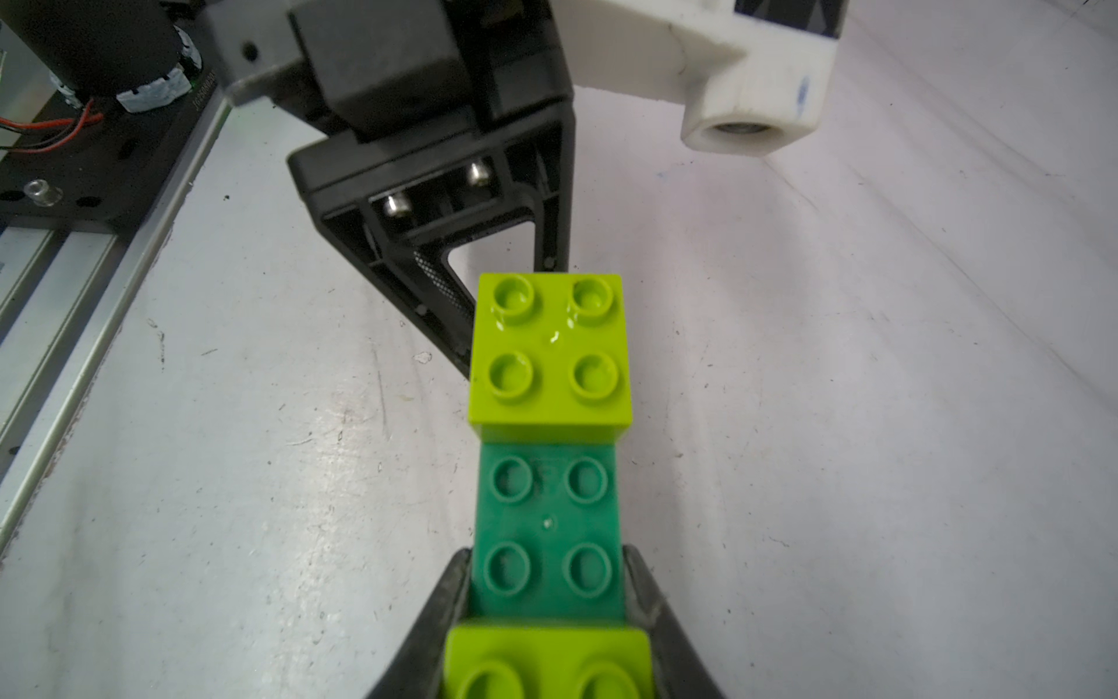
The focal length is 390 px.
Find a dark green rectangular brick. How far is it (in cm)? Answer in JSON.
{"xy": [549, 522], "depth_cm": 7.7}
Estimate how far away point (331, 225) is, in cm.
9.2
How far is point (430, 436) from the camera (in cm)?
16.4
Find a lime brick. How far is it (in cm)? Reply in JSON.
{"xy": [549, 365], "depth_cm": 7.8}
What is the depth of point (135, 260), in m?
0.183
